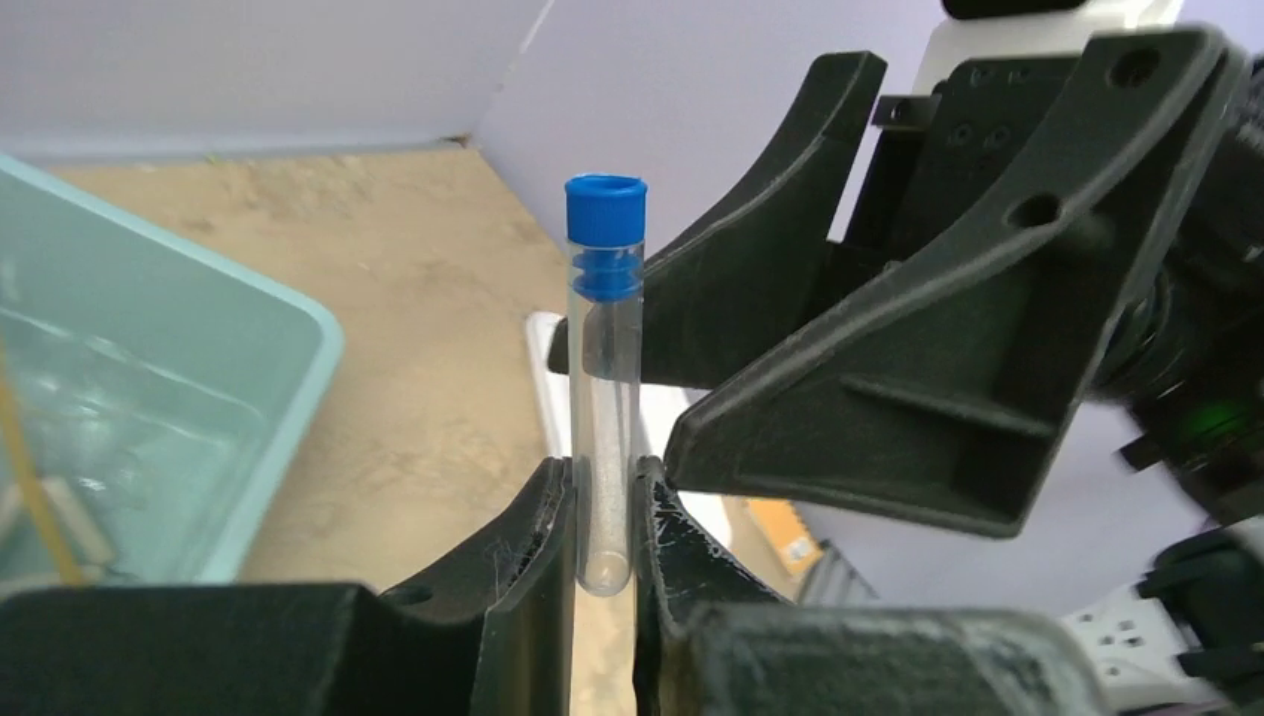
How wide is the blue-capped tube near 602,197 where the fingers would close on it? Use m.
0.012 meters
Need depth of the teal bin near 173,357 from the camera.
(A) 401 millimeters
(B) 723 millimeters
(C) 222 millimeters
A
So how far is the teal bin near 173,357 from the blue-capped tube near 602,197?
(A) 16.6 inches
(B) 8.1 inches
A
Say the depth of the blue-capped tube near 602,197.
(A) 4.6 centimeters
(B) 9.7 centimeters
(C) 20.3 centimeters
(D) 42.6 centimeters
B
